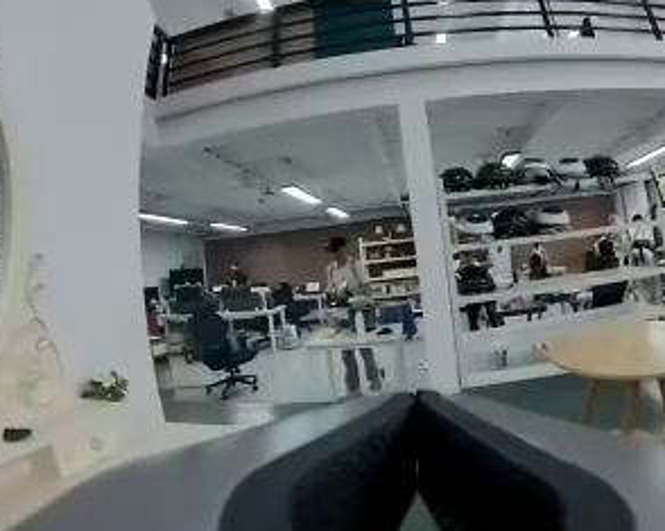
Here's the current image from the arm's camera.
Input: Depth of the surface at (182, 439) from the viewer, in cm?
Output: It's about 74.6 centimeters away.
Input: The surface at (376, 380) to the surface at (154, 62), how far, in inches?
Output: Close to 156.6 inches.
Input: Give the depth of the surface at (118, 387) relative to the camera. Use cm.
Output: 75.6 centimeters, roughly.
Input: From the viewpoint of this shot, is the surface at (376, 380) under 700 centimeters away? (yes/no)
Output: yes
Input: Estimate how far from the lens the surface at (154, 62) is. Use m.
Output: Depth: 3.106 meters.
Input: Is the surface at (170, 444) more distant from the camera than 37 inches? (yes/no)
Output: no
